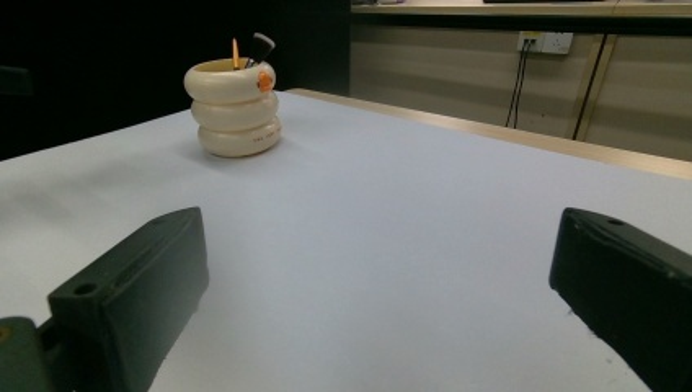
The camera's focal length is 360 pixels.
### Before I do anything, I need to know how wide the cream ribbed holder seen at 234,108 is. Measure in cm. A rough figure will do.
The cream ribbed holder seen at 234,108: about 10 centimeters.

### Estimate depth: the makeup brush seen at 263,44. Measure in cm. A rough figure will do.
Estimated at 42 centimeters.

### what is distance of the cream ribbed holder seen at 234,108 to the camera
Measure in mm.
388 millimeters, roughly.

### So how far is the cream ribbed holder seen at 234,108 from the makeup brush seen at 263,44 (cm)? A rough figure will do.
I get 9 centimeters.

